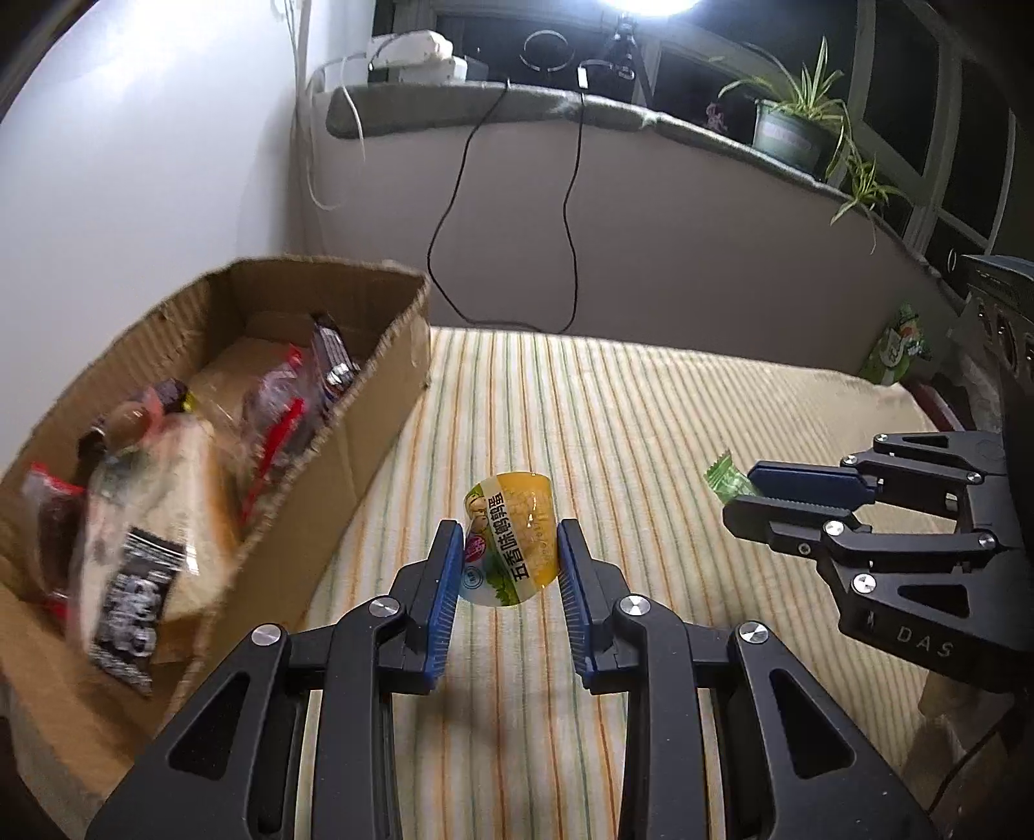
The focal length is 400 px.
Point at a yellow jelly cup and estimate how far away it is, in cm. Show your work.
Location: (512, 537)
Edges: (466, 537), (556, 540)
Size in the image = √((556 - 466)² + (540 - 537)²) = 90 px
Actual size ≈ 2.8 cm
Depth = focal length · actual size / size in the image = 400 · 2.8 / 90 = 12.4 cm
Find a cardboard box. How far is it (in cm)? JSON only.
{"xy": [382, 414], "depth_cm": 15.9}
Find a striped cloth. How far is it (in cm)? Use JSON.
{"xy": [647, 420], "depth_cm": 22.5}
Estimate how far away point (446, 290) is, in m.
0.539
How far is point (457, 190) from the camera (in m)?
0.446
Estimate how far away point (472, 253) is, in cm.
50.6
